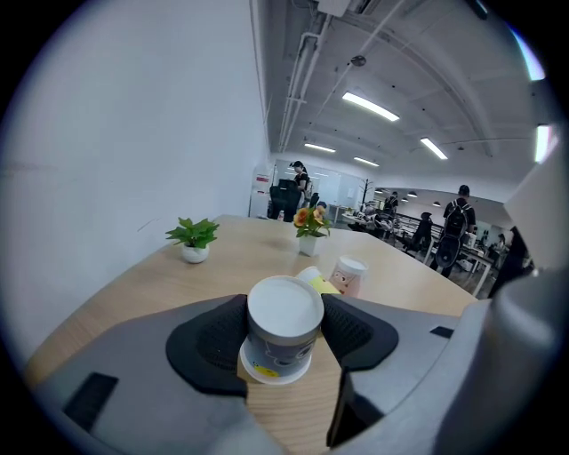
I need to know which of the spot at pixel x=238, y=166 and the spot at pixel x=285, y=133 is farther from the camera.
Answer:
the spot at pixel x=285, y=133
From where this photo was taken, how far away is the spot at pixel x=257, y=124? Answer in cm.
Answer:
about 167.5 centimeters
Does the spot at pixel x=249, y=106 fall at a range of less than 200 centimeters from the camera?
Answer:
yes
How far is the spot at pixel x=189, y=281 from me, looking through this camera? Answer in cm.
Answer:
about 21.4 centimeters
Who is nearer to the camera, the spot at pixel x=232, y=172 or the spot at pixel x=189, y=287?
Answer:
the spot at pixel x=189, y=287
